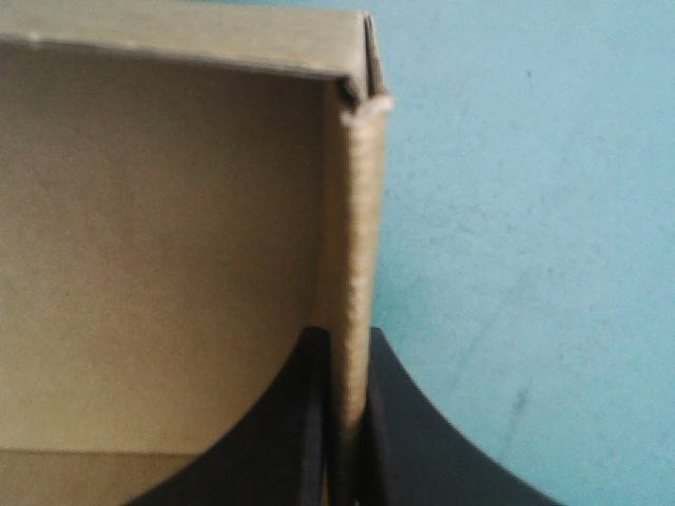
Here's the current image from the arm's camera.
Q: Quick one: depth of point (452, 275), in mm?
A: 230 mm
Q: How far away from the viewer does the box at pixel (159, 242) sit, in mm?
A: 166 mm
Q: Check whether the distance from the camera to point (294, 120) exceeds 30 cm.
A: no
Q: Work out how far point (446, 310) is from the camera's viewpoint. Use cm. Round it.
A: 23 cm
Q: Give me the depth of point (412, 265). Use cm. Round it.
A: 23 cm
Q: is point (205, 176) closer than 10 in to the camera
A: yes
